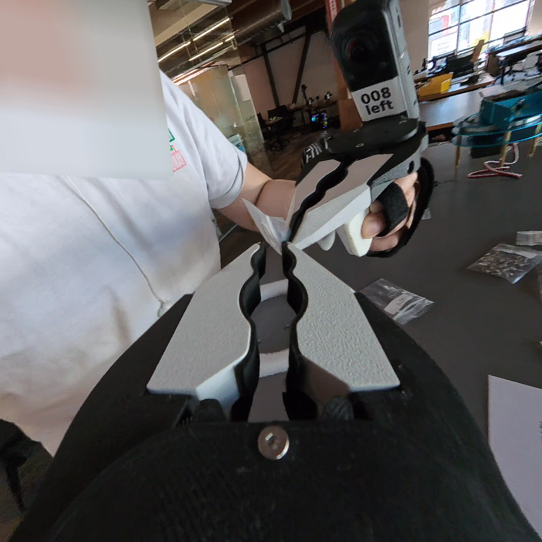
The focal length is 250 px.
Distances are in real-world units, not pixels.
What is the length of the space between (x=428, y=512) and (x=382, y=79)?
0.245 meters

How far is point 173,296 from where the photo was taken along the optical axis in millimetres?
302

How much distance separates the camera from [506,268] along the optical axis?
0.232 meters

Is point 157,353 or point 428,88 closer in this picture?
point 157,353

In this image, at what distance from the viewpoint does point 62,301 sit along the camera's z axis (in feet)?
0.724

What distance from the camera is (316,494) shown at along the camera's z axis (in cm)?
4.4

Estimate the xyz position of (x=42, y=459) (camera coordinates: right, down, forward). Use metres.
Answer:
(-1.163, 0.962, 1.343)

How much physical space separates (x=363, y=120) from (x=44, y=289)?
0.310 m

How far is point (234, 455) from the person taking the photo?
49 millimetres

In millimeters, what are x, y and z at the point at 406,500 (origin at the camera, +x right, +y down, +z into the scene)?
(23, 39, 43)

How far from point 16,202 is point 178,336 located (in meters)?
0.215

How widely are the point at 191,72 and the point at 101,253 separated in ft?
14.102

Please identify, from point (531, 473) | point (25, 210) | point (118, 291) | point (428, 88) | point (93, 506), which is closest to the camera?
point (93, 506)

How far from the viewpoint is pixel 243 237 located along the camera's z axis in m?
3.156

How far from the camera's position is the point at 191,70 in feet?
11.433

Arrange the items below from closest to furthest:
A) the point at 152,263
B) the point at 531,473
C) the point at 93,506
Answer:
1. the point at 93,506
2. the point at 531,473
3. the point at 152,263

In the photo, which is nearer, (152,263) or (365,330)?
(365,330)

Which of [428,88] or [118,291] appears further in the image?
[428,88]

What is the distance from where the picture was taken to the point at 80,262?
8.99 inches

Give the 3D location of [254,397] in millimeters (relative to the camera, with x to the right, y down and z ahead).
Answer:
(-13, 103, 210)

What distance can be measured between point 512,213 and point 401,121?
0.717 ft

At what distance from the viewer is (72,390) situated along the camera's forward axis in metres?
0.242

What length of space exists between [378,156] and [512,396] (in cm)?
17.9
